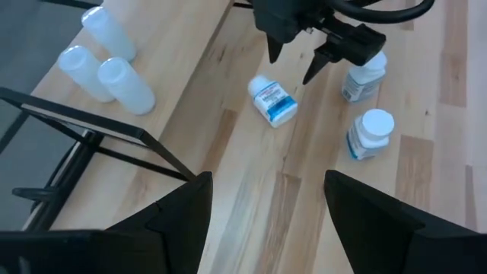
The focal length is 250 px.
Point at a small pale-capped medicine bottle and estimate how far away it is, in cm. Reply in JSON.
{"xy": [370, 129], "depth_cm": 31.1}
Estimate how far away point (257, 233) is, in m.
0.36
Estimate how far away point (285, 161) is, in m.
0.39
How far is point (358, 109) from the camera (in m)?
0.42
